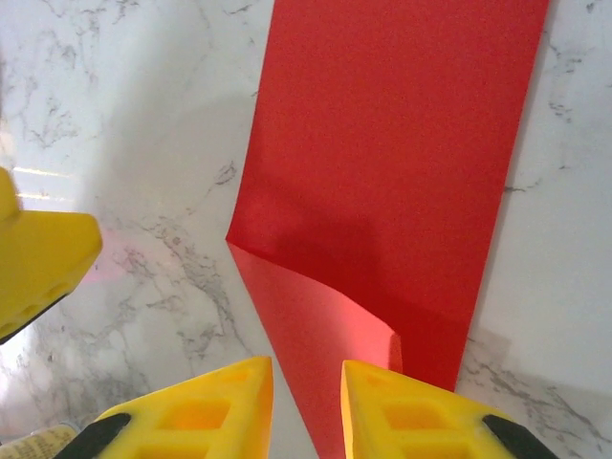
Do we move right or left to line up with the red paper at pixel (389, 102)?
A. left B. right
B.

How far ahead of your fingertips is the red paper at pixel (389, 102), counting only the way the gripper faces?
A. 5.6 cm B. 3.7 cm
A.

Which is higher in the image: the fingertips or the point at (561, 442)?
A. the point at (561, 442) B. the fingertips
B.

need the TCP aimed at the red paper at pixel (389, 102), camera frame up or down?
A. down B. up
B.

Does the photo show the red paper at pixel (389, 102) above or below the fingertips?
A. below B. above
B.

